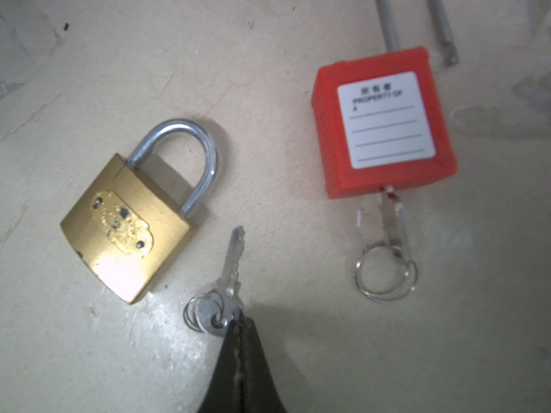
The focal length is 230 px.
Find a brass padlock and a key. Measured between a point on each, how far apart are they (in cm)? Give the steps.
Brass padlock: at (124, 227), depth ≈ 9.4 cm
Key: at (214, 317), depth ≈ 10.0 cm
Difference in the image plane ≈ 5.1 cm
Depth difference = 10.0 − 9.4 = 0.6 cm
Total distance = √(difference in the image plane² + depth difference²) = √(5.1² + 0.6²) = 5.1 cm
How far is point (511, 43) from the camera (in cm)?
9.8
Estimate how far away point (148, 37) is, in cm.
12.4
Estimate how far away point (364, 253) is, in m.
0.10
